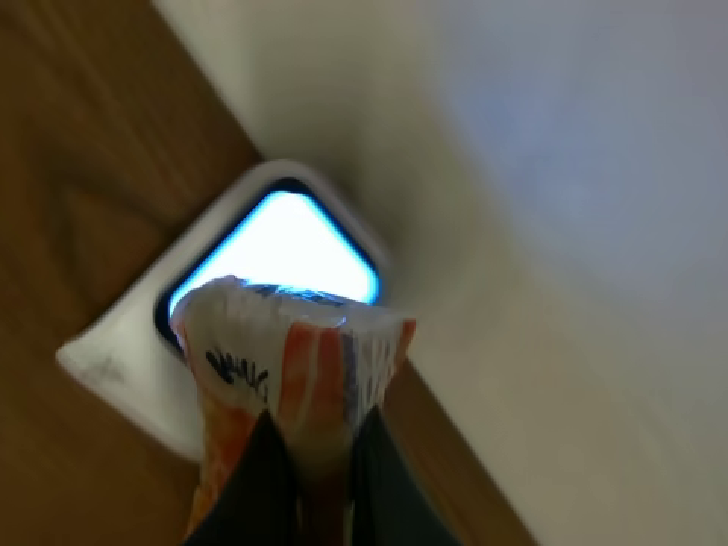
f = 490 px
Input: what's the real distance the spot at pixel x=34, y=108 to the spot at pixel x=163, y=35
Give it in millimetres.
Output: 88 mm
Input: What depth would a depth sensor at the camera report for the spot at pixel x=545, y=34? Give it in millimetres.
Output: 182 mm
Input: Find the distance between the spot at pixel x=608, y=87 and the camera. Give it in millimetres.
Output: 184 mm
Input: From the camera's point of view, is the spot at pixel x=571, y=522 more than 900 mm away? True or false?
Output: False
